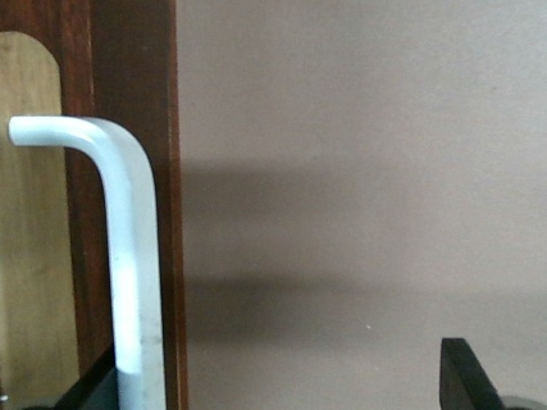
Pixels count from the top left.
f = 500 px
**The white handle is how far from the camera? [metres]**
Approximately 0.120 metres.

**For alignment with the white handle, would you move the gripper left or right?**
Left.

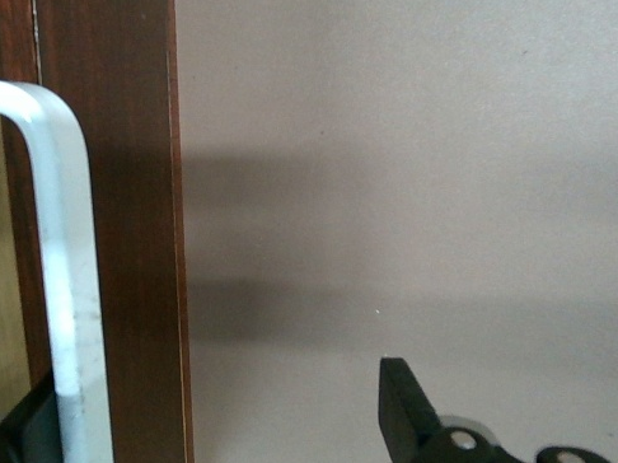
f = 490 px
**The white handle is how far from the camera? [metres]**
Approximately 0.116 metres.

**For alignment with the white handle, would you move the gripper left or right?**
Left.

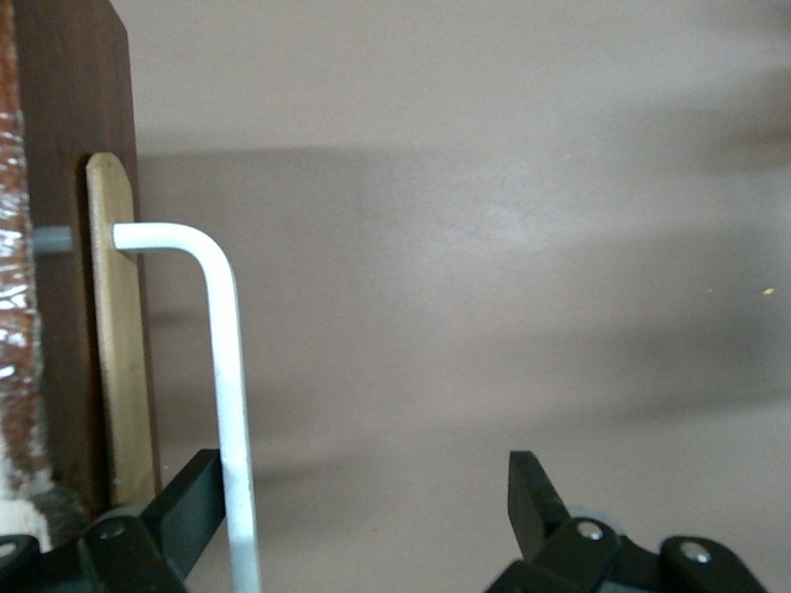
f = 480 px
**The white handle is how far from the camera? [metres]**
Approximately 0.137 metres.

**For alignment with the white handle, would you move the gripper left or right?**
Left.

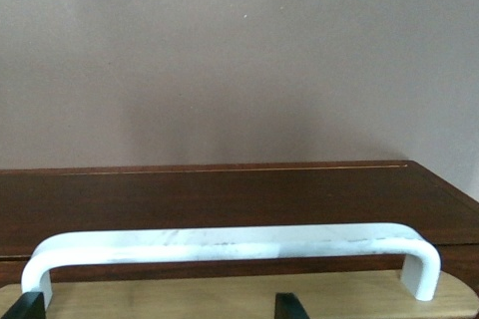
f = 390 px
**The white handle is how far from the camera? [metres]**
Approximately 0.147 metres.

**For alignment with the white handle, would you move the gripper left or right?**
Left.

